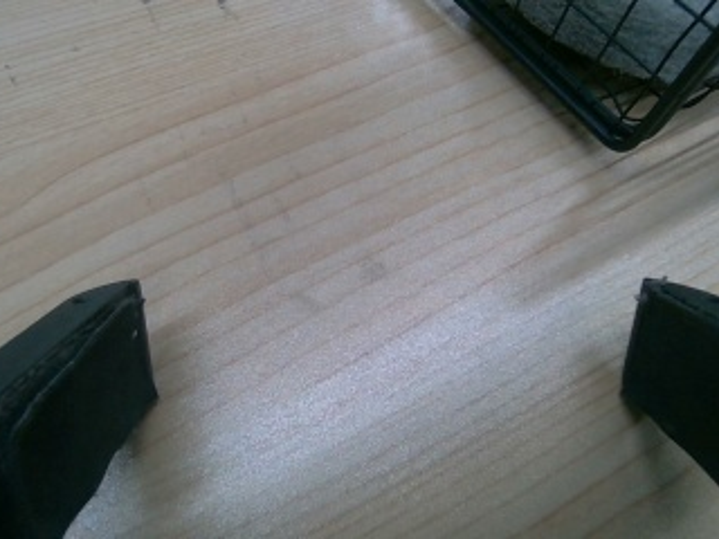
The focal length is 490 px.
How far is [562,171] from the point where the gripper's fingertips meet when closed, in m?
0.057

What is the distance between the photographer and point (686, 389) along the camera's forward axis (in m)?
0.077

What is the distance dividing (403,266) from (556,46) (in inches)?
3.13

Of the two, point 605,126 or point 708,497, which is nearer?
point 708,497

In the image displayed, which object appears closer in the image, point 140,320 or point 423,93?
point 140,320

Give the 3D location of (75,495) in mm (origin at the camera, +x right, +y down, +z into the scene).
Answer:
(-39, 31, 64)

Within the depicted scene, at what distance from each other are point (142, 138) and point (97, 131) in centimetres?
1.3

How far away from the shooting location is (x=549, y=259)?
4.41 inches

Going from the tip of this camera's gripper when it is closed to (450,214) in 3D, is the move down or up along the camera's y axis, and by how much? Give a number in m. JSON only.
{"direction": "up", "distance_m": 0.021}

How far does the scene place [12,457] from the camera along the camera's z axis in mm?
52

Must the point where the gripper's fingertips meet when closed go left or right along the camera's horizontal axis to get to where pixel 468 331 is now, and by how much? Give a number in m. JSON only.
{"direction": "right", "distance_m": 0.019}

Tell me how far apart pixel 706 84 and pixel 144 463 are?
6.33 inches

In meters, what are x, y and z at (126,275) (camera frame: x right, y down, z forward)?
(-0.052, 0.001, 0.107)

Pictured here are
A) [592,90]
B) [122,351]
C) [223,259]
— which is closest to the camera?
[122,351]

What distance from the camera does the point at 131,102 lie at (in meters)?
0.129

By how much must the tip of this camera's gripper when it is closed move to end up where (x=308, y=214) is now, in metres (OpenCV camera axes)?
(-0.016, -0.021, 0.002)

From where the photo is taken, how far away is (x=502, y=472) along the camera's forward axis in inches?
3.62

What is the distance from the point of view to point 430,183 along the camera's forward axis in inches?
4.75

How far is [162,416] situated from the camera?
94 millimetres

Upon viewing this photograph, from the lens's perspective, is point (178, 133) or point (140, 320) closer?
point (140, 320)

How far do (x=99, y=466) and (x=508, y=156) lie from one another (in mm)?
110

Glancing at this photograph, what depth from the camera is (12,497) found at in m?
0.053

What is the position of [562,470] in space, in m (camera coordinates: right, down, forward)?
(0.038, 0.038, 0.092)

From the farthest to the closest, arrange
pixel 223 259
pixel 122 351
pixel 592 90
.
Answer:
pixel 592 90 > pixel 223 259 > pixel 122 351

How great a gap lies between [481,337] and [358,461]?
0.117ft

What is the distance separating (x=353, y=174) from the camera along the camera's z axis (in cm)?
12.1

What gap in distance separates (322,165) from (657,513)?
100mm
